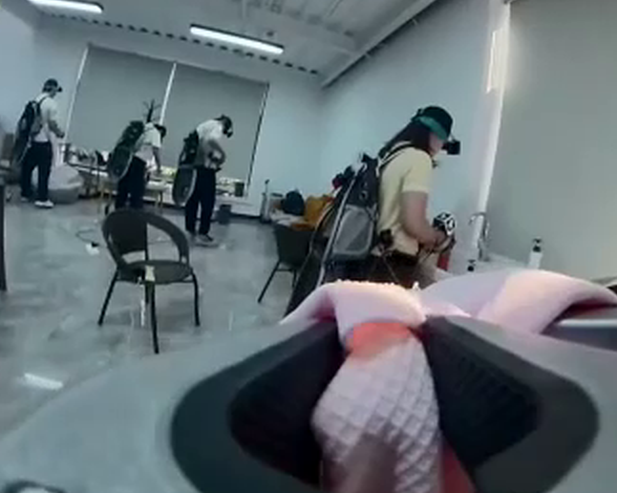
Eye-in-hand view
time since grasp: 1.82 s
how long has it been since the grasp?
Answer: it's been 1.82 s since the grasp.
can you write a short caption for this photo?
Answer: people wearing backpacks and headgear work around a bright room with grey floors and dark chairs.
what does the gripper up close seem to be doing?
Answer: it seems to be gripping and handling a pinkish-white piece of textured fabric.
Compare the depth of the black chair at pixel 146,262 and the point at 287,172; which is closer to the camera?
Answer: the black chair at pixel 146,262
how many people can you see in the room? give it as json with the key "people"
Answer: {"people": 4}
